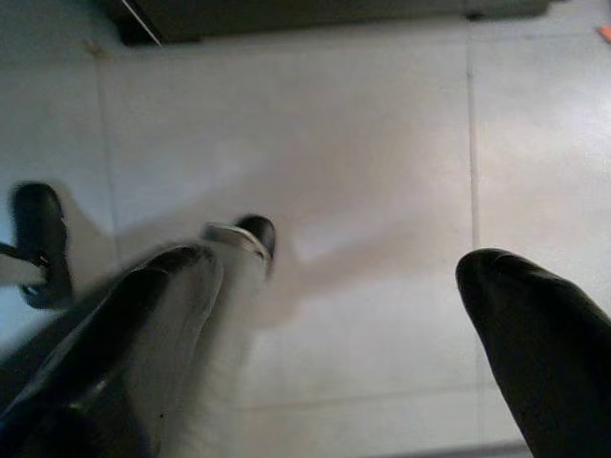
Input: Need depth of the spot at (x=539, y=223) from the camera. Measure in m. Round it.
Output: 0.62
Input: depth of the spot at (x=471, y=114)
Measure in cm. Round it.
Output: 59
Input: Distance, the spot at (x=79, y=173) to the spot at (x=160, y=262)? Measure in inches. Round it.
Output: 24
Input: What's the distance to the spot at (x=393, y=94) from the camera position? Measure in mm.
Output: 588
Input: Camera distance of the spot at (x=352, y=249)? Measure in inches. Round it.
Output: 24
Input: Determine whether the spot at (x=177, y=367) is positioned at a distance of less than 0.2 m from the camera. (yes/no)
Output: yes
